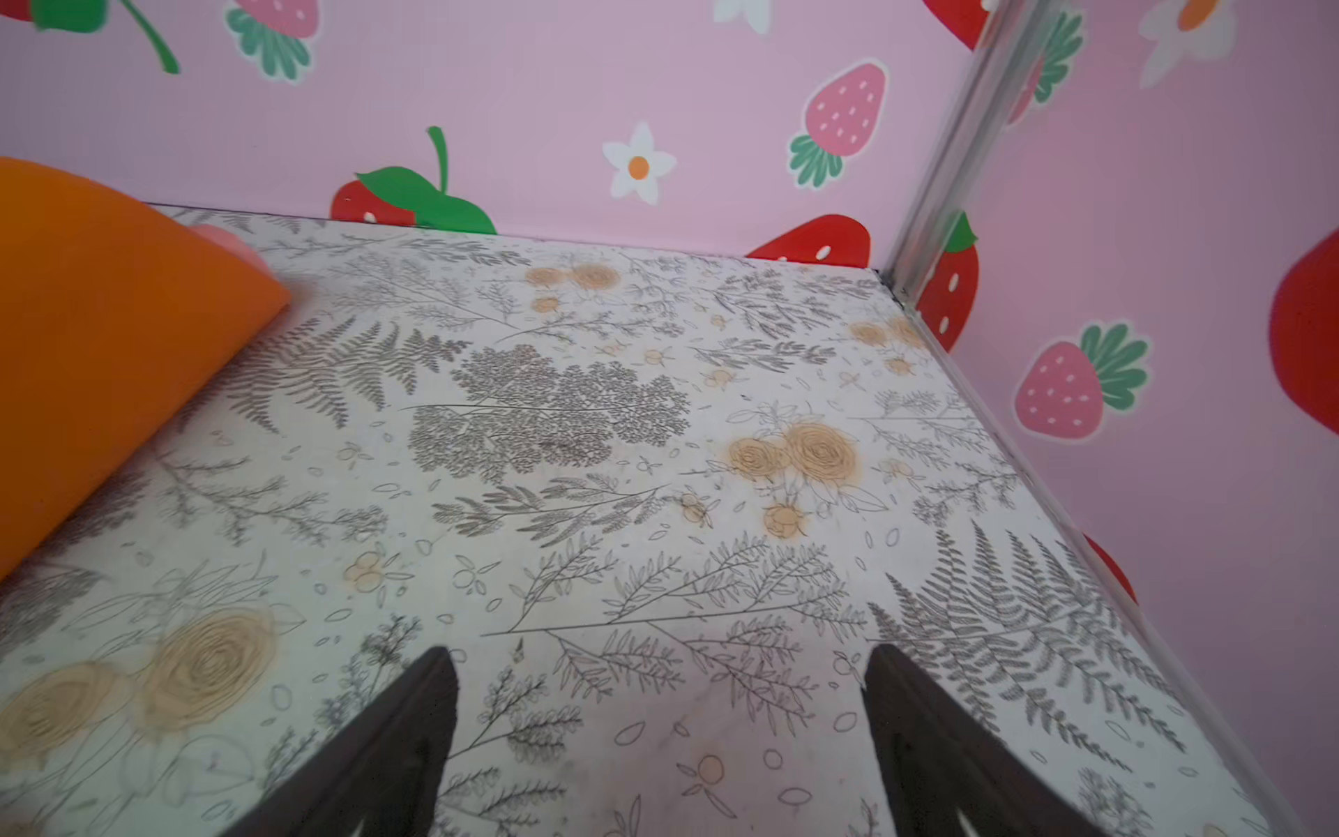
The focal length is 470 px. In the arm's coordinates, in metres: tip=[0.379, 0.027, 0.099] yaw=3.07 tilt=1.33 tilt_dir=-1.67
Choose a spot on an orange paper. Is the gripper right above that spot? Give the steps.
Orange paper: at (132, 306)
Where the gripper would land: (626, 796)
Offset right in the image ≈ -0.237 m
Offset up in the image ≈ 0.153 m
Image right, in the arm's axes = (cos(yaw), sin(yaw)) = (cos(3.07), sin(3.07)) = (-0.997, 0.072)
Image up, in the arm's axes = (-sin(yaw), cos(yaw)) = (-0.072, -0.997)
Move = offset right × image right + offset up × image up = -0.237 × (-0.997, 0.072) + 0.153 × (-0.072, -0.997) = (0.225, -0.170) m
New position = tip + move = (0.379, 0.027) + (0.225, -0.170) = (0.604, -0.143) m
Length of the move = √(0.225² + (-0.170)²) = 0.282 m
Lined up (within 0.02 m)? 0.282 ≥ 0.02, so no
